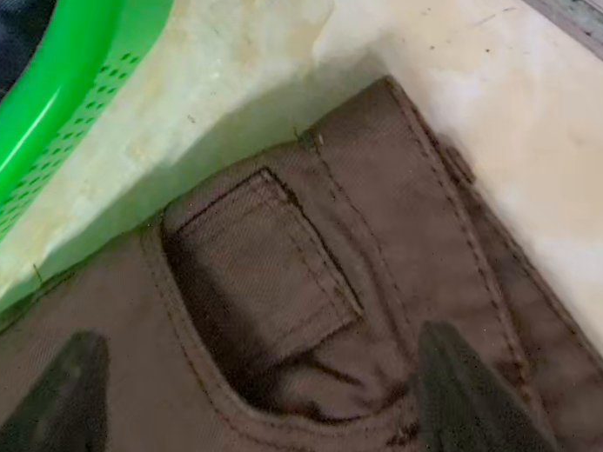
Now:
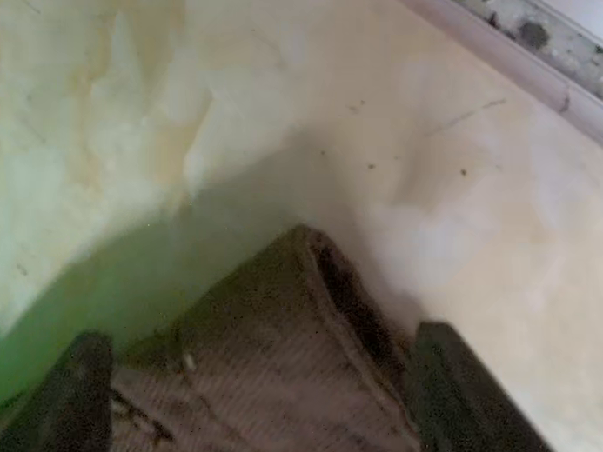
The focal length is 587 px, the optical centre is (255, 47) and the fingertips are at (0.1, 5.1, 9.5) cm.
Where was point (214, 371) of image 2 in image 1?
[335, 144]
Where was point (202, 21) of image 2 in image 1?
out of view
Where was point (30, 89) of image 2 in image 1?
[213, 0]
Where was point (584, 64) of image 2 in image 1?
[565, 9]
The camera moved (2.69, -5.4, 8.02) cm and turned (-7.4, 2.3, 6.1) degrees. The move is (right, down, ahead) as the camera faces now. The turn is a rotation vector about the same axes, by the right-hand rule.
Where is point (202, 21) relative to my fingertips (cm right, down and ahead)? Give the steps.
Same point in image 1: out of view, so can't triangulate
Depth ≈ 12.9 cm
Right of the camera = (x - centre x) * depth / focal length = (202 - 255) * 12.9 / 587 = -1.2 cm
Down from the camera = (y - centre y) * depth / focal length = (21 - 47) * 12.9 / 587 = -0.6 cm
From the fingertips = (right, down, depth) - fingertips = (-1.2, -0.6, 12.9) - (0.1, 5.1, 9.5) = (-1.3, -5.7, 3.4) cm
If I closed now, would that point be between the fingertips? no
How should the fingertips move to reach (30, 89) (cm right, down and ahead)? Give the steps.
Same point in image 1: (213, 0)
Lens distortion: small
With the camera's turn undone = (213, 0) rotated by (7.4, -2.3, -6.1) degrees = (179, -72)
Disparity in y = -72 - 89 = -161 px
Pixels from centre = -72 - 47 = -119 px
Depth = (focal length * move down - pixels from centre * move ahead) / disparity = (587 * (-5.4) - (-119) * 8.02) / (-161) = (-3169.8 - (-954.38)) / (-161) = -2215.42 / (-161) = 13.8 cm
Right of the camera = (x - centre x) * depth / focal length = (30 - 255) * 13.8 / 587 = -5.3 cm
Down from the camera = (y - centre y) * depth / focal length = (89 - 47) * 13.8 / 587 = 1.0 cm
From the fingertips = (right, down, depth) - fingertips = (-5.3, 1.0, 13.8) - (0.1, 5.1, 9.5) = (-5.4, -4.1, 4.3) cm
If I closed now, would that point be between the fingertips? no
